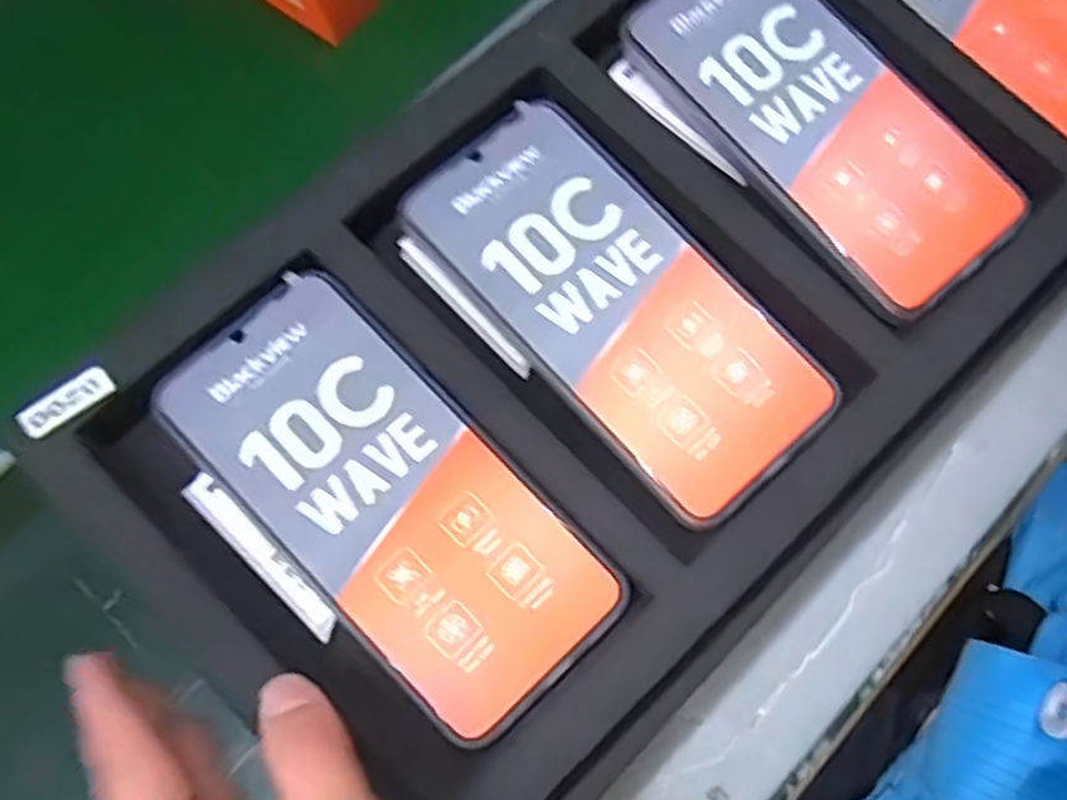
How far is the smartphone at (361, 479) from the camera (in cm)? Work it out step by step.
Edge pixels: (210, 340), (547, 684)
Real size across the line of sight ≈ 17.1 cm
Size in pixels = √((547 - 210)² + (684 - 340)²) = 482 px
Focal length ≈ 810 px
Distance = focal length · real size / size in pixels = 810 · 17.1 / 482 = 28.7 cm
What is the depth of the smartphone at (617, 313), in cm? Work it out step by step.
Edge pixels: (452, 156), (776, 467)
Real size across the line of sight ≈ 17.0 cm
Size in pixels = √((776 - 452)² + (467 - 156)²) = 449 px
Distance = focal length · real size / size in pixels = 810 · 17.0 / 449 = 30.7 cm
